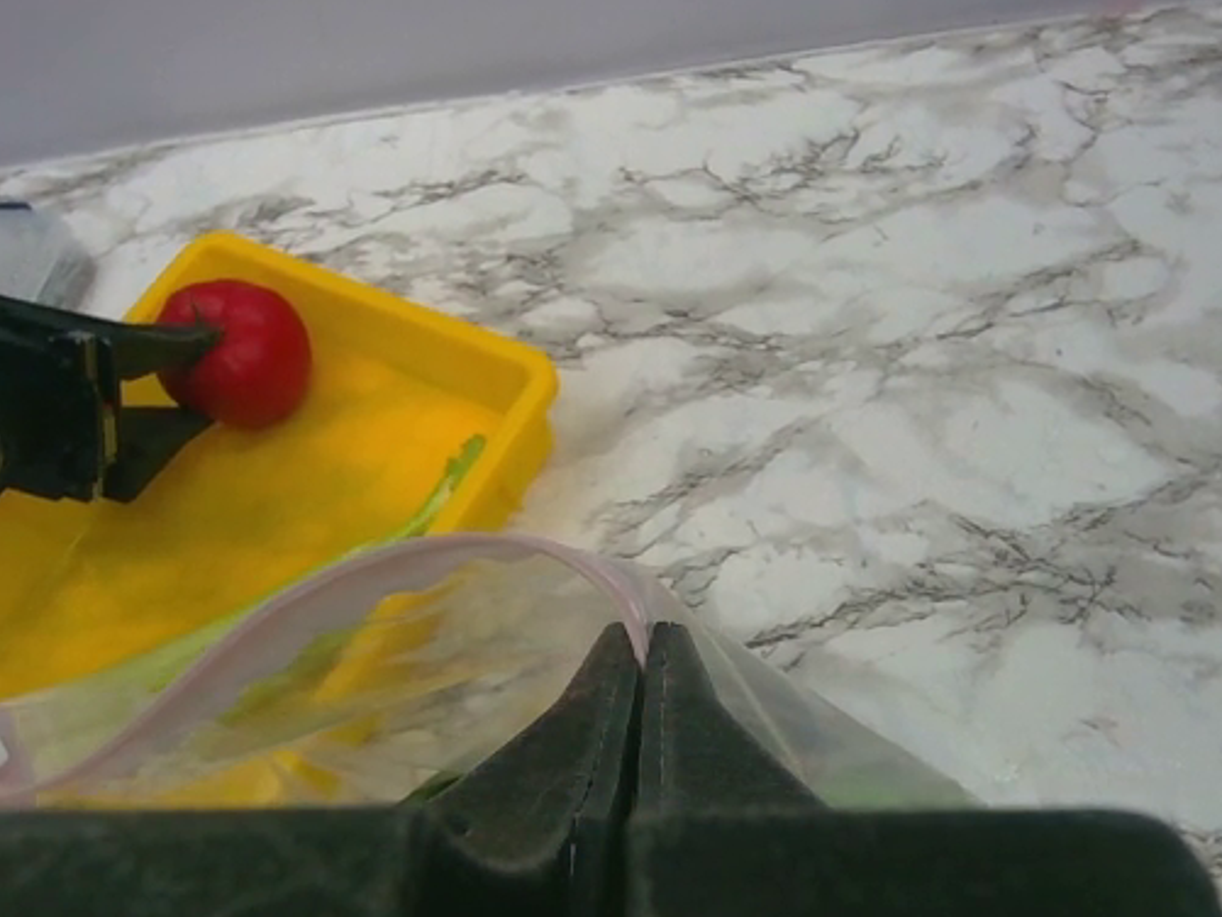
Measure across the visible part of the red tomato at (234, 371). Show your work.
Physical span: about 7.6 cm
Endpoints: (234, 281), (234, 425)
Apparent span = 425 - 281 = 144 px
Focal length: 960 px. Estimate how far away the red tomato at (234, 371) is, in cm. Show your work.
Depth = focal length * physical span / apparent span = 960 * 7.6 / 144 = 50.7 cm
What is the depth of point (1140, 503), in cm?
45.7
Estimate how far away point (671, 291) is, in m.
0.552
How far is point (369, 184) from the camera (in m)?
0.627
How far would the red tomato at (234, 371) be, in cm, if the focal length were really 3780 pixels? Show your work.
Depth = focal length * physical span / apparent span = 3780 * 7.6 / 144 = 199.5 cm
